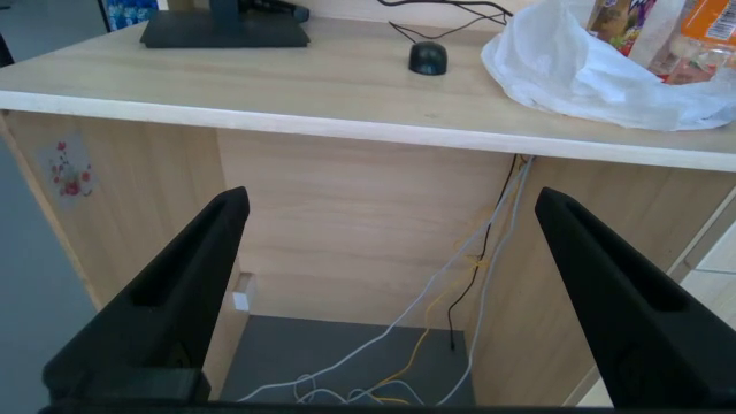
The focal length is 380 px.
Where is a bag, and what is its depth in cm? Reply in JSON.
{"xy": [560, 70], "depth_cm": 36.2}
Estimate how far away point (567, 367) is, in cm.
66.8
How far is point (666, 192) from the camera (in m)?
0.479
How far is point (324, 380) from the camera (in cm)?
111.1
